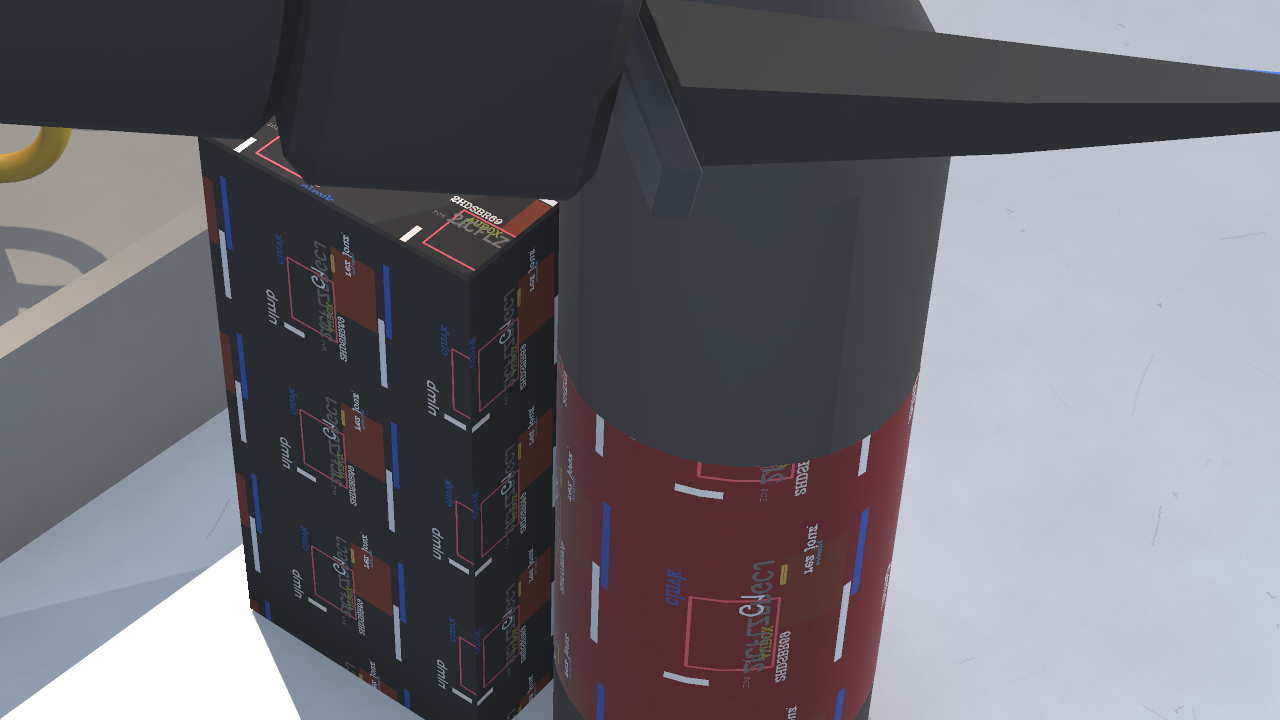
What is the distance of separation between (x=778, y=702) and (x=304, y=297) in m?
0.157

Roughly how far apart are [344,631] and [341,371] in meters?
0.106

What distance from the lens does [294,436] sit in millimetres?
684

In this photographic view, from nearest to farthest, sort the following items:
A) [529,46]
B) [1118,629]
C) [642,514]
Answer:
[529,46] → [642,514] → [1118,629]

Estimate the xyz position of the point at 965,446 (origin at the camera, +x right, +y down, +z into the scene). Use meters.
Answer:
(0.103, 0.027, 0.814)

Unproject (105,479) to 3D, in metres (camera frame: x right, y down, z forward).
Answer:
(-0.164, 0.037, 0.785)

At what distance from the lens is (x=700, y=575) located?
0.615m

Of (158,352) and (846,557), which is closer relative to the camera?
(846,557)

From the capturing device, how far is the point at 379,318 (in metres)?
0.628

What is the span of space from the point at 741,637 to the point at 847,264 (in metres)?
0.120

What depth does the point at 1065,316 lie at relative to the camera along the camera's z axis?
859 mm

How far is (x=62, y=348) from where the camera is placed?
74.0 centimetres

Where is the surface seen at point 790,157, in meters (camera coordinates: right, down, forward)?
(0.023, -0.031, 0.389)

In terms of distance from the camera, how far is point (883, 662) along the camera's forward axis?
2.455 ft

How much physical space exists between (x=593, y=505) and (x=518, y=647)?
0.102 m

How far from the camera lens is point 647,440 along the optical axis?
59.1 centimetres

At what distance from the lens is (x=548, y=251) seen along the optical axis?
62.2cm

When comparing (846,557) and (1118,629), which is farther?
(1118,629)

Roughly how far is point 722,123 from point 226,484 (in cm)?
44.1

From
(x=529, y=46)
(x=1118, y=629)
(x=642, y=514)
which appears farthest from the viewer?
(x=1118, y=629)

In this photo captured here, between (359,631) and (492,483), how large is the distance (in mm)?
92

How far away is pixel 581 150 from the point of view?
1.256 ft
